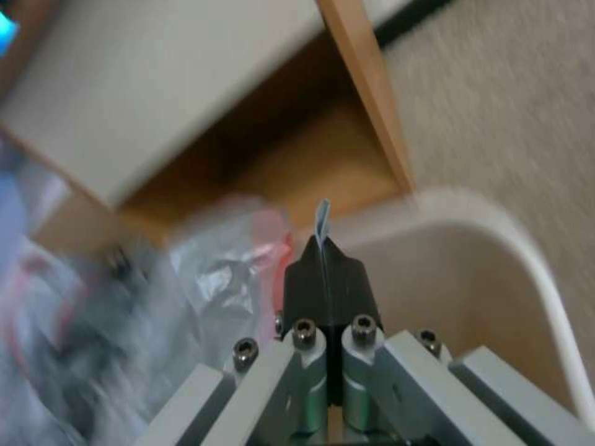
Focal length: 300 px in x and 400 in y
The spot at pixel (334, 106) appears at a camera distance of 63 cm.
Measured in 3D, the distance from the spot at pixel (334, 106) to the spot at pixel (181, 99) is 37 cm.
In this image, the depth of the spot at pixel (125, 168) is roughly 38 cm.
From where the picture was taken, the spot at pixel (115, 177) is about 39 cm away.
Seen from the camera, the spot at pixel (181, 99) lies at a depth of 33 cm.
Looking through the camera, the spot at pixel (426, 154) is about 53 cm away.
